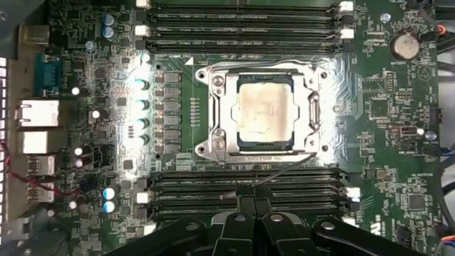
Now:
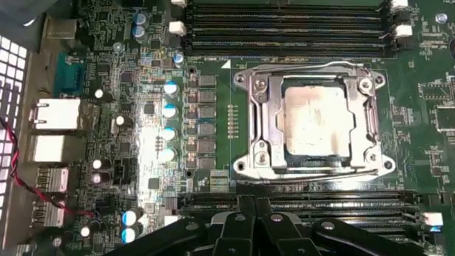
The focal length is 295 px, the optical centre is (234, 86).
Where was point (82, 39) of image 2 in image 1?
[56, 41]
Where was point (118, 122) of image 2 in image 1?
[94, 116]
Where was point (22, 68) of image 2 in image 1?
[4, 76]
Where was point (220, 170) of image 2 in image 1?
[184, 153]
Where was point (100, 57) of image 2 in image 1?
[75, 54]
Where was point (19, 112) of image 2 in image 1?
[6, 114]
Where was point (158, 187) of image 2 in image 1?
[132, 167]
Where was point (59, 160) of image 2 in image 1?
[45, 152]
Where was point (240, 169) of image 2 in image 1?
[201, 152]
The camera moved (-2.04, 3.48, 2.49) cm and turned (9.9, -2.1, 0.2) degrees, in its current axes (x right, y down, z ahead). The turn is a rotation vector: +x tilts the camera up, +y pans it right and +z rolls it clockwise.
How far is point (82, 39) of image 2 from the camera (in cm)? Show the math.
Same point in image 1: (56, 41)
Lens distortion: small
Without the rotation = (56, 41) rotated by (-9.9, 2.1, -0.2) degrees = (72, 93)
Disparity in y = 93 - 39 = 54 px
Pixels from centre = 93 - 86 = 7 px
Depth = (focal length * move down - pixels from centre * move ahead) / disparity = (295 * 3.48 - 7 * 2.49) / 54 = (1026.6 - 17.43) / 54 = 1009.17 / 54 = 18.7 cm
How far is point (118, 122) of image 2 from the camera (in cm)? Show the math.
Same point in image 1: (94, 116)
Lens distortion: small
Without the rotation = (94, 116) rotated by (-9.9, 2.1, -0.2) degrees = (103, 168)
Disparity in y = 168 - 122 = 46 px
Pixels from centre = 168 - 86 = 82 px
Depth = (focal length * move down - pixels from centre * move ahead) / disparity = (295 * 3.48 - 82 * 2.49) / 46 = (1026.6 - 204.18) / 46 = 822.42 / 46 = 17.9 cm
